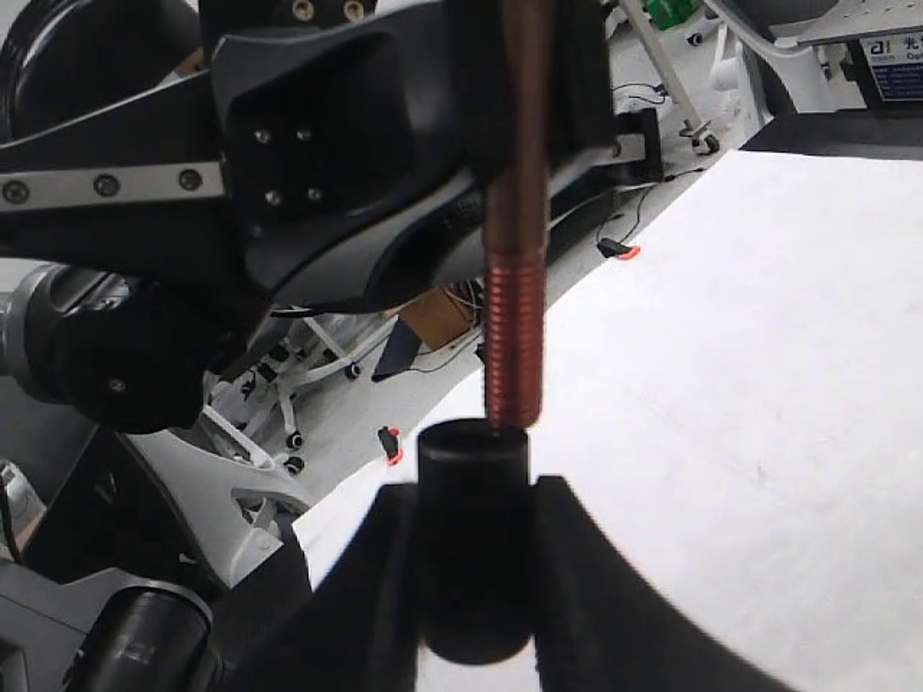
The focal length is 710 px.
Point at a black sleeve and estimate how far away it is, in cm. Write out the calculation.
Location: (473, 561)
Endpoints: (473, 420), (473, 665)
Size in the image = 665 - 420 = 245 px
True size ~ 3.5 cm
Depth = focal length * true size / size in the image = 710 * 3.5 / 245 = 10.1 cm
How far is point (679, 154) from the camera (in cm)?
236.7
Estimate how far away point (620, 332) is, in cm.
60.7
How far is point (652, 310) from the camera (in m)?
0.604
